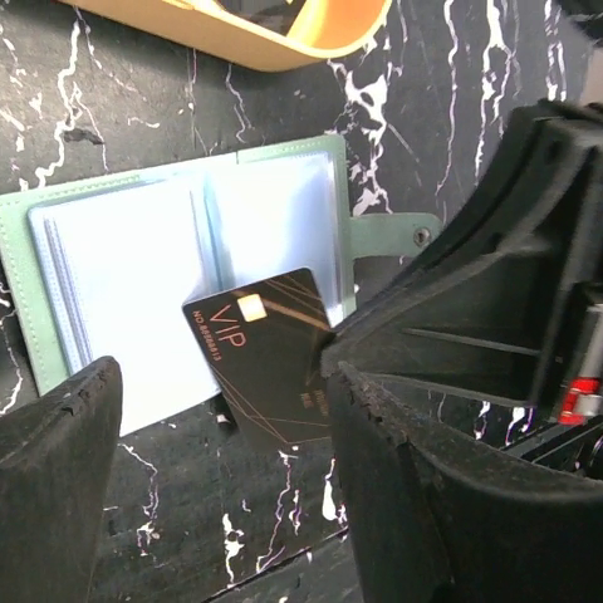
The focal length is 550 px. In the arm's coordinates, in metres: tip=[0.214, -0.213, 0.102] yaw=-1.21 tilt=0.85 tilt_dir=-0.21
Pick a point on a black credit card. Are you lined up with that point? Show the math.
Black credit card: pixel (261, 325)
Spot straight below the gripper: (127, 322)
Offset right in the image ≈ 0.050 m
Offset up in the image ≈ -0.004 m
Image right, in the arm's axes = (cos(yaw), sin(yaw)) = (cos(-1.21), sin(-1.21)) = (0.353, -0.936)
Image up, in the arm's axes = (-sin(yaw), cos(yaw)) = (0.936, 0.353)
Move = offset right × image right + offset up × image up = 0.050 × (0.353, -0.936) + (-0.004) × (0.936, 0.353) = (0.014, -0.048) m
New position = tip + move = (0.214, -0.213) + (0.014, -0.048) = (0.228, -0.261) m
Distance to move = √(0.014² + (-0.048)²) = 0.050 m
Lined up (within 0.02 m)? 0.050 ≥ 0.02, so no
